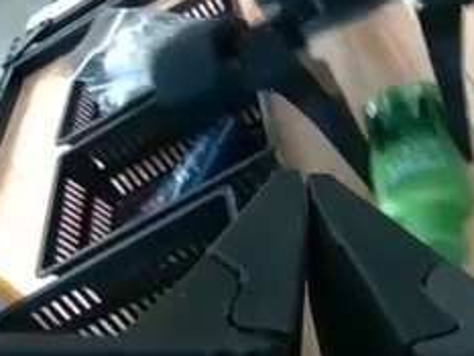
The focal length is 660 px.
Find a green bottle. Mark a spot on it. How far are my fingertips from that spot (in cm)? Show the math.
Where the fingertips would meet: at (303, 214), depth ≈ 11.0 cm
Green bottle: at (416, 161), depth ≈ 26.9 cm
Forward = object depth - fingertip depth = 26.9 - 11.0 = 15.9 cm
Right of the fingertips ≈ 6.1 cm
Down from the fingertips ≈ 0.7 cm
Straight-line distance = sqrt(forward^2 + right^2 + down^2) = sqrt(15.9^2 + 6.1^2 + 0.7^2) = 17.0 cm
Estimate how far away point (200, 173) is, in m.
0.407
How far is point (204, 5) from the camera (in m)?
0.530
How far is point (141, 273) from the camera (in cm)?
35.4
